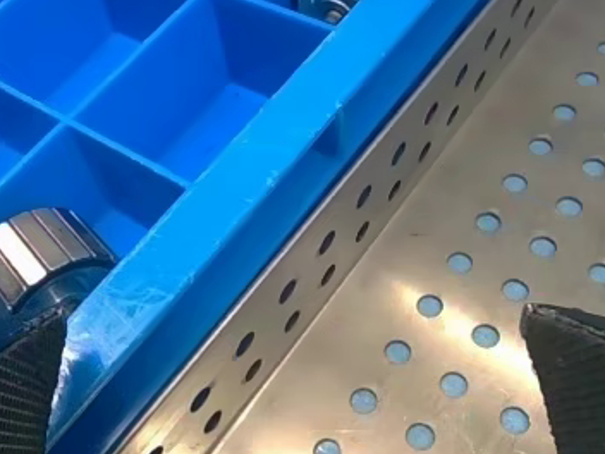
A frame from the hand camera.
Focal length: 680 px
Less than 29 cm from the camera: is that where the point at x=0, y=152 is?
yes

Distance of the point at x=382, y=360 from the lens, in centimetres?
17.5 cm

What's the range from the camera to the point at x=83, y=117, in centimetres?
16.8 cm

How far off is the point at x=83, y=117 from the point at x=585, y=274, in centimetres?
13.6 cm

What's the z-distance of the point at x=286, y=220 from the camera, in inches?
5.6 in

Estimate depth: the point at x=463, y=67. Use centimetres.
19.3 cm

